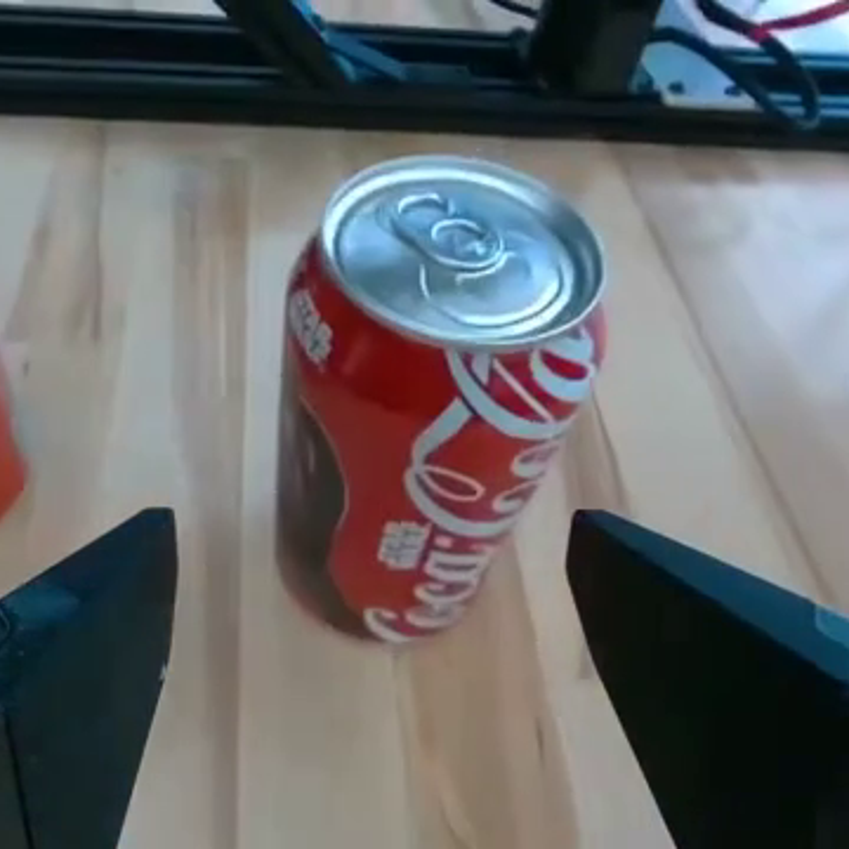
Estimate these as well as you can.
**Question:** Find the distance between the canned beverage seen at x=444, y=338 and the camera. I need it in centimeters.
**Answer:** 13.1 centimeters

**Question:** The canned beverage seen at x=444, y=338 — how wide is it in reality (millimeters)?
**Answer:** 60 millimeters

